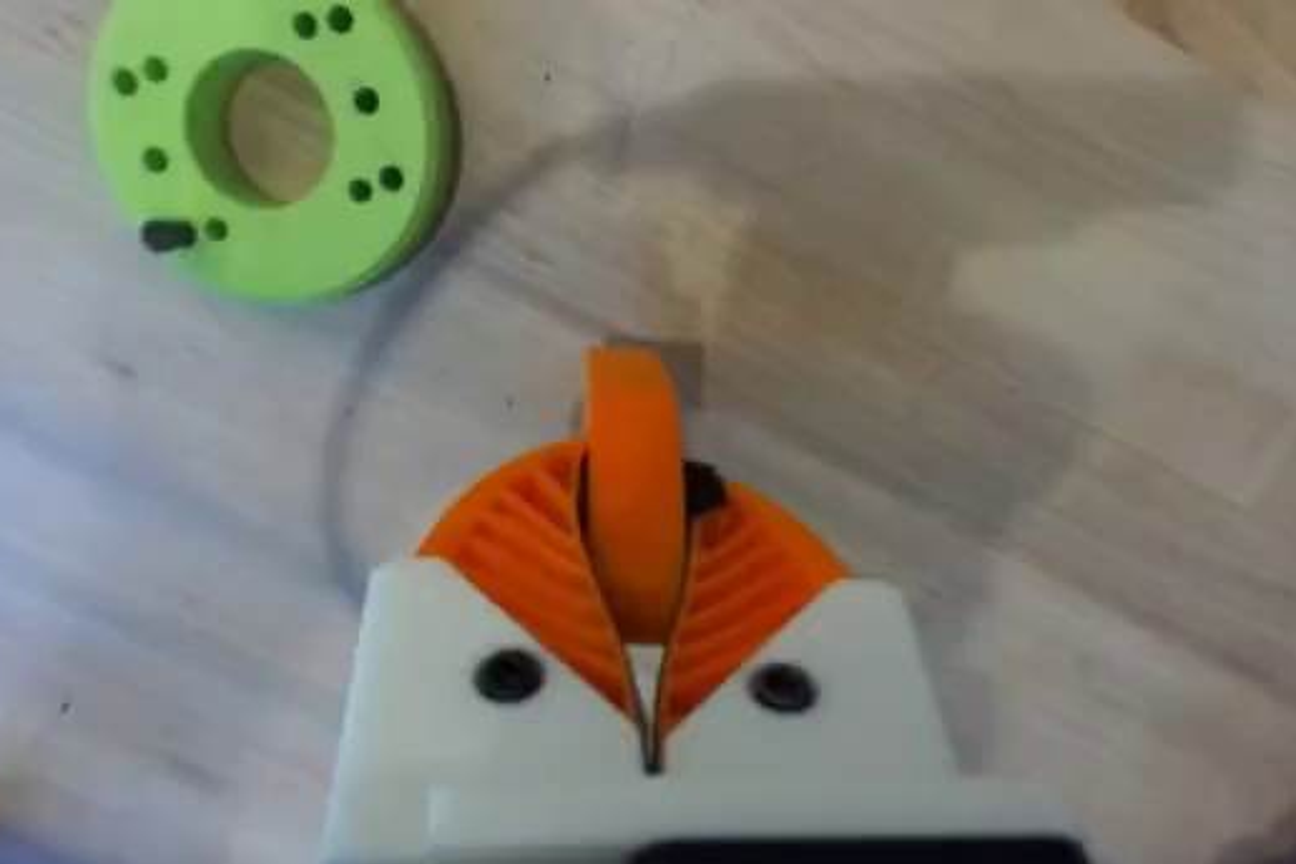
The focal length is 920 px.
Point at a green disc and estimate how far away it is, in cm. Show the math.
Pixel: (305, 249)
Edges: (99, 151), (453, 151)
Apparent size = 453 - 99 = 354 px
Actual size ≈ 8.9 cm
Distance = focal length · actual size / apparent size = 920 · 8.9 / 354 = 23.1 cm
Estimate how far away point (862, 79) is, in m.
0.24
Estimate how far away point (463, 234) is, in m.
0.25
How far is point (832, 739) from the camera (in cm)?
13.8
